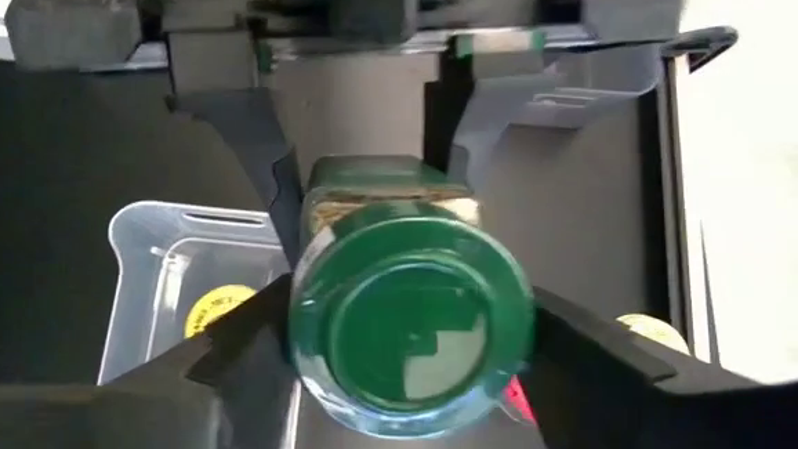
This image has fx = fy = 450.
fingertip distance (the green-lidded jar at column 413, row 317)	3.0 centimeters
